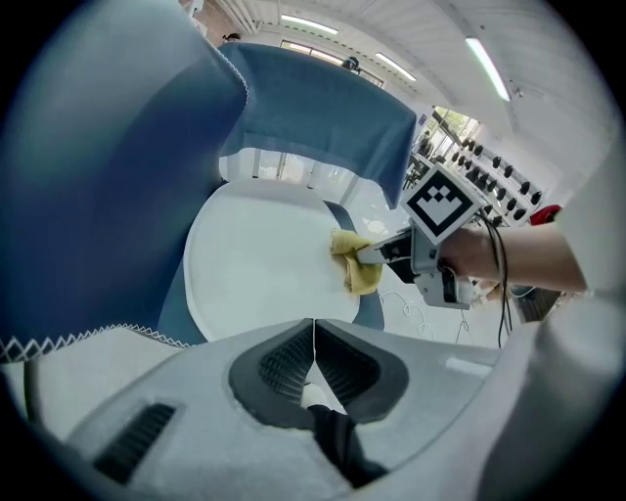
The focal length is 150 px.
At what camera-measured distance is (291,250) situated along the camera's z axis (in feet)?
0.853

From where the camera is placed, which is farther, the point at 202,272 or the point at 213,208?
the point at 213,208

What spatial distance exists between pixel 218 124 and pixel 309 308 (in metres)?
0.389

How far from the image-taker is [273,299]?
0.199 m

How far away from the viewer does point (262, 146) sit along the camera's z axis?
394 mm

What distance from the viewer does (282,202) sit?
0.333 m

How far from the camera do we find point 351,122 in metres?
0.355

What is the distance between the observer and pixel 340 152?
0.441 m

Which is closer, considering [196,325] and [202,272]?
[196,325]

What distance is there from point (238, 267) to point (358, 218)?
48.60 inches

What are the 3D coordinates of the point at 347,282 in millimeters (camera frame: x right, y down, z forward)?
(62, 60, 257)

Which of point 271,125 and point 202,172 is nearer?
point 202,172

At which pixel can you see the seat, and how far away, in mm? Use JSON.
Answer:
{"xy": [259, 263], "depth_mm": 225}

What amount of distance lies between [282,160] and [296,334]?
1477mm

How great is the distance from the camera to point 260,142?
0.382 m

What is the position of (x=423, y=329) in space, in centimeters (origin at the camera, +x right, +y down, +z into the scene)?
(74.1, 54.3, 78.6)

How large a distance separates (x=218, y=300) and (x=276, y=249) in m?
0.123

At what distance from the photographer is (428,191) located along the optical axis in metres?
0.125
